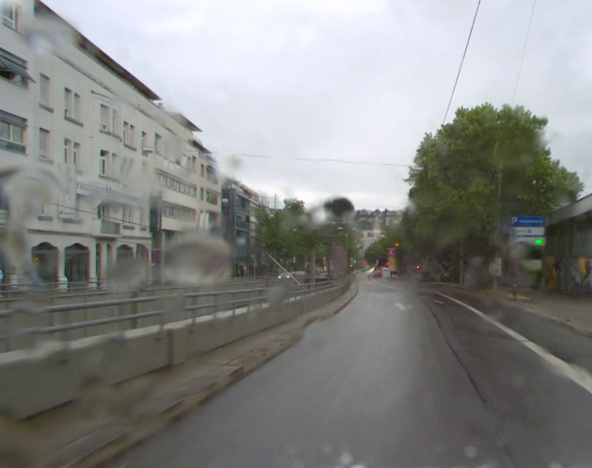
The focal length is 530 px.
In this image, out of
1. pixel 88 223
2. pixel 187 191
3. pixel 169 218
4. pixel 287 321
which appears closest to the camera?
pixel 287 321

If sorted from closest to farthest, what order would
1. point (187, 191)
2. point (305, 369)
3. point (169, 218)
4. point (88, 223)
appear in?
point (305, 369) → point (88, 223) → point (169, 218) → point (187, 191)

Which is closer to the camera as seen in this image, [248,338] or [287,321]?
[248,338]

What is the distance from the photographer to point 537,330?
41.6ft

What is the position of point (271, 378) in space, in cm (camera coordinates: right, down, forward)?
(-27, 206, 784)

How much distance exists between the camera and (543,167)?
31.0 metres

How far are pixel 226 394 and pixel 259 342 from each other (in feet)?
11.5

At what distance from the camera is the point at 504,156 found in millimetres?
34335

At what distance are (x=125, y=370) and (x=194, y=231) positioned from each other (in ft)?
213

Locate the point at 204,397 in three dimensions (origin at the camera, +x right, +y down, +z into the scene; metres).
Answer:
(-1.02, 1.97, 6.76)

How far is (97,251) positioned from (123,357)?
4060 centimetres

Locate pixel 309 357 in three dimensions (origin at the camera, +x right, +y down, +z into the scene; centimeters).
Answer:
(33, 217, 953)

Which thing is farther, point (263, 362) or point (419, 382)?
point (263, 362)

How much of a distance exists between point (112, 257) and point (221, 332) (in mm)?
39709

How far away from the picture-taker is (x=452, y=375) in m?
7.30

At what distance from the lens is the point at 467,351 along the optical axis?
9.64 m

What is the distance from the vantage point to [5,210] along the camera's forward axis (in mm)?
35744

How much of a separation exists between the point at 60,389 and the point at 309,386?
2.79m

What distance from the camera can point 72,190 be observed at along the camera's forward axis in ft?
130

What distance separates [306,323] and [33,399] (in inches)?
380

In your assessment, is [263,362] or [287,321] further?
[287,321]

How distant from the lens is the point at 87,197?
44008mm

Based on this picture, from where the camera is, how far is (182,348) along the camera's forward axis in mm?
8451
